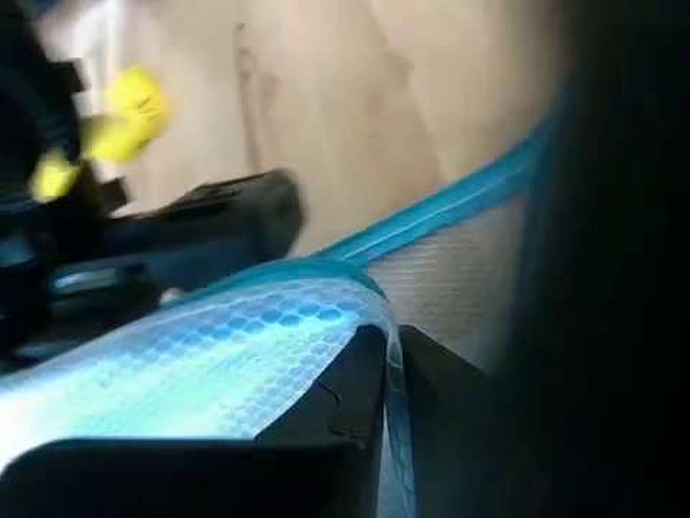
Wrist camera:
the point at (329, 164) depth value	24.4 cm
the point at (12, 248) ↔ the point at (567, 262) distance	18.7 cm
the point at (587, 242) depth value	17.7 cm
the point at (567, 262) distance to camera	17.7 cm
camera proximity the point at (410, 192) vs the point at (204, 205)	the point at (204, 205)
